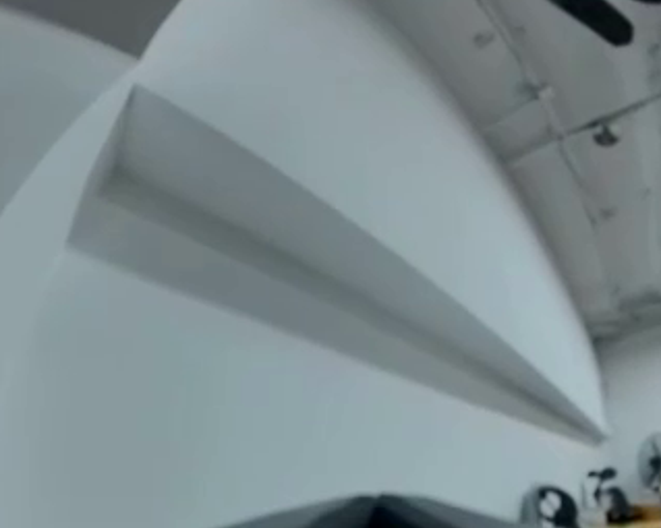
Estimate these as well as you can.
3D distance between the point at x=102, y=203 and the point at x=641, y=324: 541.5 cm.
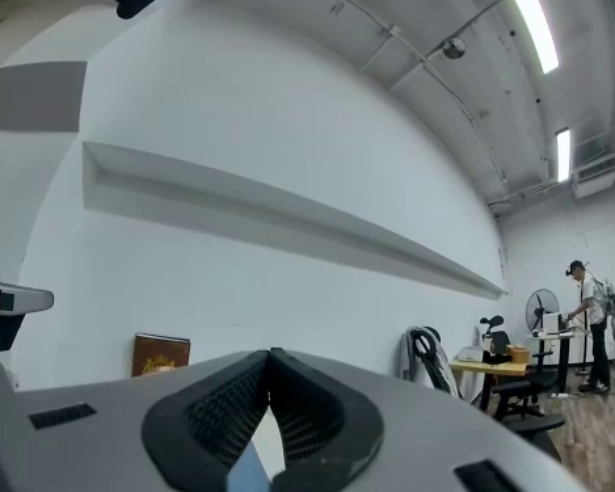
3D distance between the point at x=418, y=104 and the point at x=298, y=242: 203.9 cm.
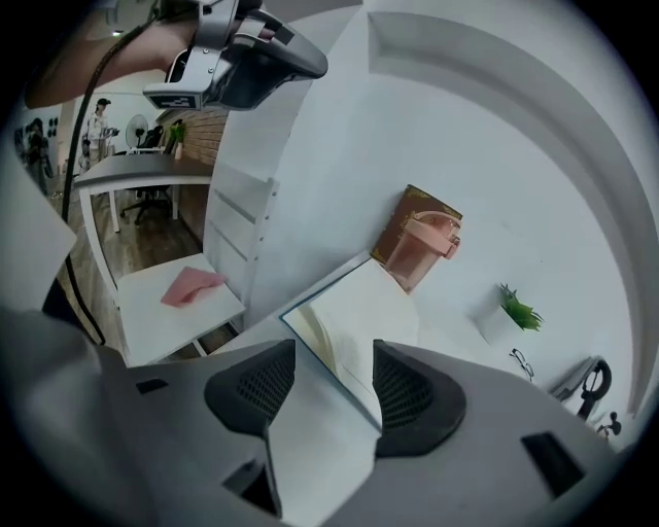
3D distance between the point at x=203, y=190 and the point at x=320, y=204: 101.0 cm.
